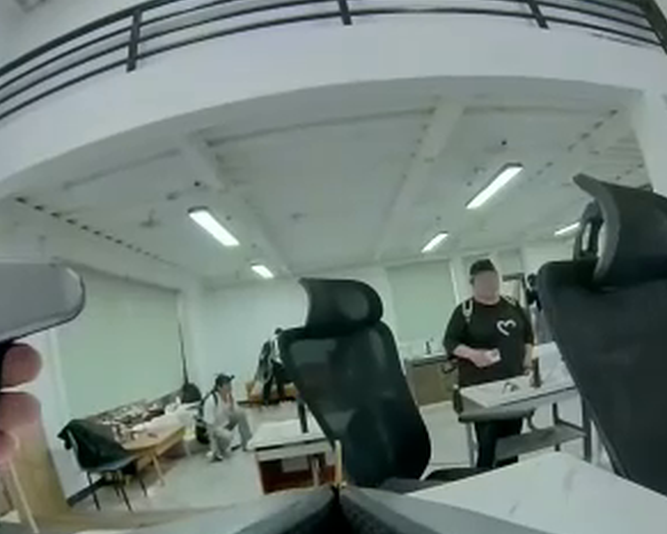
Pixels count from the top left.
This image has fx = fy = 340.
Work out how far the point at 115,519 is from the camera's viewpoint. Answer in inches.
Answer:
approximately 77.5 inches
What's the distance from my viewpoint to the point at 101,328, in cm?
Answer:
approximately 352.0 centimeters
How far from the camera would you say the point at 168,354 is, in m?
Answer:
approximately 5.029 meters
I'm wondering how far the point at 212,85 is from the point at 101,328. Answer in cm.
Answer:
approximately 310.9 centimeters
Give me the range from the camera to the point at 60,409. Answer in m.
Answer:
approximately 2.517 meters
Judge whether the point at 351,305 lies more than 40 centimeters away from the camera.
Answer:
yes
